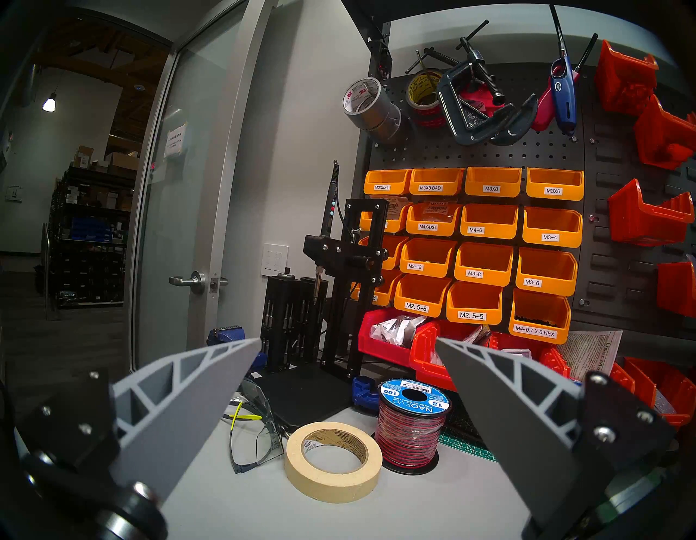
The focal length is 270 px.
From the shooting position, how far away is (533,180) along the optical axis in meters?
0.418

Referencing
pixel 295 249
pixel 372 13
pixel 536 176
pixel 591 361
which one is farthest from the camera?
pixel 295 249

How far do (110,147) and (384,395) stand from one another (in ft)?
19.129

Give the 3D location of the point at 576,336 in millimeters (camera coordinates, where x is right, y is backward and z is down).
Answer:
(362, -365, 103)

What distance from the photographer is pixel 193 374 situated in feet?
0.233

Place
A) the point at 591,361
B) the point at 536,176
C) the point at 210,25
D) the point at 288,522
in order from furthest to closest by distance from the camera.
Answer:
the point at 210,25, the point at 536,176, the point at 591,361, the point at 288,522

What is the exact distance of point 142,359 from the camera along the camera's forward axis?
1413mm

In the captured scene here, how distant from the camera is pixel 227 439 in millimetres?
311

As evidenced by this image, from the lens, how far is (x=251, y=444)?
0.311 metres

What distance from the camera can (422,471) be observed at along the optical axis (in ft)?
0.988

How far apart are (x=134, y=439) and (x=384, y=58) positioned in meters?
0.855

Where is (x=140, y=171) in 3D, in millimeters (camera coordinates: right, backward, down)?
(-1221, -1375, -591)

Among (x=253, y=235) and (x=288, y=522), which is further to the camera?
(x=253, y=235)

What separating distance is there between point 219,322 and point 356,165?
86.9cm

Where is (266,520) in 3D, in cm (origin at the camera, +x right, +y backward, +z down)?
(-7.6, -20.6, 23.4)

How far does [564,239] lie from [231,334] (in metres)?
0.579

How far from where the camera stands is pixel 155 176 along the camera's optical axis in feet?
4.389

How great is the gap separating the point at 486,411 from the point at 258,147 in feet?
3.763

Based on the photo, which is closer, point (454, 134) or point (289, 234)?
point (454, 134)

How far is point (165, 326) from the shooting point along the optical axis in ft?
3.977

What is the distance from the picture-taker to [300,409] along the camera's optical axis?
389 millimetres

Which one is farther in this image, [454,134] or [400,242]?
[400,242]

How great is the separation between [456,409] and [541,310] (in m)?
0.229
